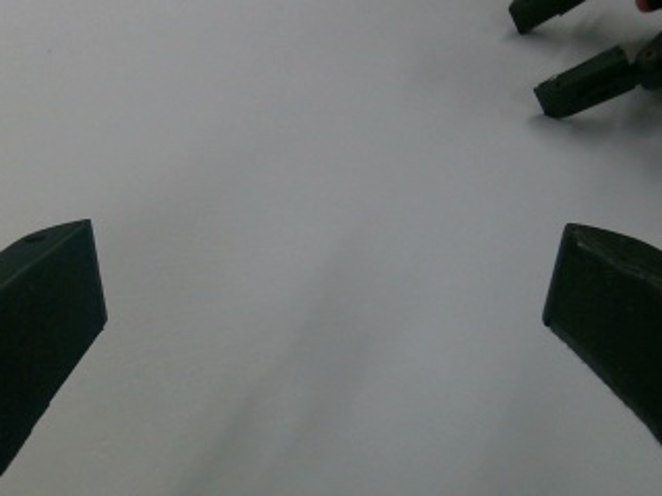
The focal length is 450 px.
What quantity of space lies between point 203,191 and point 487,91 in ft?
0.558

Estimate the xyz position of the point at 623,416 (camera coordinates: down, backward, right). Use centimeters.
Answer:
(6.3, -17.6, 10.9)

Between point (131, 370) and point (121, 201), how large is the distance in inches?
3.30

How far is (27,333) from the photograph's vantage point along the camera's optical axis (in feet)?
0.222

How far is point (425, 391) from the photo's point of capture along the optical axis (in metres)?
0.175

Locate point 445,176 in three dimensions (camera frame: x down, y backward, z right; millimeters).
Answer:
(-36, -229, 57)

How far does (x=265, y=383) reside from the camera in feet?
0.561

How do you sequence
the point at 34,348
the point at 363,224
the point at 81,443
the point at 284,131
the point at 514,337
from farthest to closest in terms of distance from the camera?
1. the point at 284,131
2. the point at 363,224
3. the point at 514,337
4. the point at 81,443
5. the point at 34,348

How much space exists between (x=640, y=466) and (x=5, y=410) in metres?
0.197

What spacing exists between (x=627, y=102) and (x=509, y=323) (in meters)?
0.168

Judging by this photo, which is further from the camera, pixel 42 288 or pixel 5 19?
pixel 5 19

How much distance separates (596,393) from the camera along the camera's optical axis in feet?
0.589

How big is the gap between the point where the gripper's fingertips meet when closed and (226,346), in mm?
86

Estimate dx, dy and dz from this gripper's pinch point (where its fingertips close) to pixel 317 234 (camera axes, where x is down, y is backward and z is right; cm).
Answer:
(-0.8, -9.4, -0.8)

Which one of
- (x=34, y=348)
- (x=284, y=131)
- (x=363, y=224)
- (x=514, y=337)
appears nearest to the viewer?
(x=34, y=348)

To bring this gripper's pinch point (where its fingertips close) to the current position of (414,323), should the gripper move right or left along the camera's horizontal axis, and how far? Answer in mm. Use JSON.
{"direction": "right", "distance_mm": 33}

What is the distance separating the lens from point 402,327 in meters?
0.187

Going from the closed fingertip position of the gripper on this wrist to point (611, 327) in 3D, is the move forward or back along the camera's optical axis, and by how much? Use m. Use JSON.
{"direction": "back", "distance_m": 0.034}

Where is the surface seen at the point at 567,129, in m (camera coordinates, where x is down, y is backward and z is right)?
(-0.065, -0.255, 0.129)

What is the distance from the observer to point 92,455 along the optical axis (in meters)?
0.152

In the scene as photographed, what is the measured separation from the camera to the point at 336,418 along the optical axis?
16.7 centimetres

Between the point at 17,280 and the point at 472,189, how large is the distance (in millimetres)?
202

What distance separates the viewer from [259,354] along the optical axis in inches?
6.95

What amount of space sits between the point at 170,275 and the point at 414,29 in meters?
0.217

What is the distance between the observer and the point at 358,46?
277mm

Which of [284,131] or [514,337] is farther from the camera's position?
[284,131]

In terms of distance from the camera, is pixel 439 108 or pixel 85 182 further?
pixel 439 108
